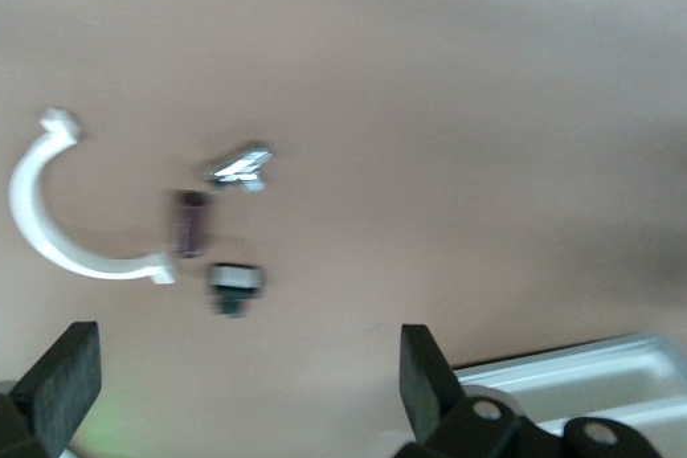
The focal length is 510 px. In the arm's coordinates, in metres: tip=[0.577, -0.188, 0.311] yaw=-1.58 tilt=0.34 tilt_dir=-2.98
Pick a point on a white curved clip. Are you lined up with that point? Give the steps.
White curved clip: at (32, 219)
Spot straight below the gripper: (247, 83)
Error right in the picture ≈ -0.207 m
Error up in the picture ≈ -0.119 m
Picture right, in the arm's axes = (cos(yaw), sin(yaw)) = (cos(-1.58), sin(-1.58)) = (-0.009, -1.000)
Picture up, in the arm's axes = (-sin(yaw), cos(yaw)) = (1.000, -0.009)
Move = error right · picture right + error up · picture up = -0.207 · (-0.009, -1.000) + (-0.119) · (1.000, -0.009) = (-0.117, 0.208) m
New position = tip + move = (0.577, -0.188) + (-0.117, 0.208) = (0.460, 0.020) m
Length of the move = √((-0.117)² + 0.208²) = 0.239 m
Lined up (within 0.02 m)? 0.239 ≥ 0.02, so no
